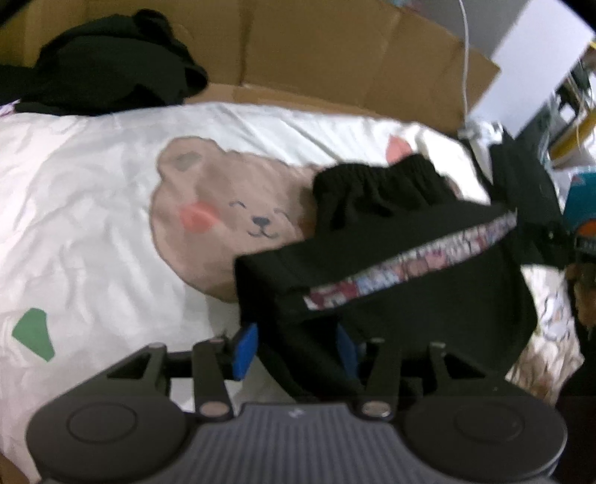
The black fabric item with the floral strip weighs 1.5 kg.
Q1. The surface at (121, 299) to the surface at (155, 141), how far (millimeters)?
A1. Best guess: 179 millimeters.

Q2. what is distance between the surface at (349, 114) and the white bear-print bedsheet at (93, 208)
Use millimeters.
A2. About 403 millimeters, straight-line.

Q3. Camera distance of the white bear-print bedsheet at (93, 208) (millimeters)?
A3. Depth: 204 millimeters.

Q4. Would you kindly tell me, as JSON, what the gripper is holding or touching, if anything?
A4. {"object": "black fabric item", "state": "between or against the gripper's fingers; a firm grip can't be confirmed"}

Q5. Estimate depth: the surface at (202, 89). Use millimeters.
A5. Depth: 347 millimeters.

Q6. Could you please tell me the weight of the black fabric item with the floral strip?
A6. It weighs 1.5 kg.

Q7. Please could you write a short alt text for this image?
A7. A robot gripper reaches for dark clothing on a bear-print sheet.

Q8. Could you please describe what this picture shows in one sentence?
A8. A black gripper with blue-tipped fingers is at some black clothing with a floral strip, which lies on a white sheet printed with a smiling bear, with cardboard and more black fabric behind.

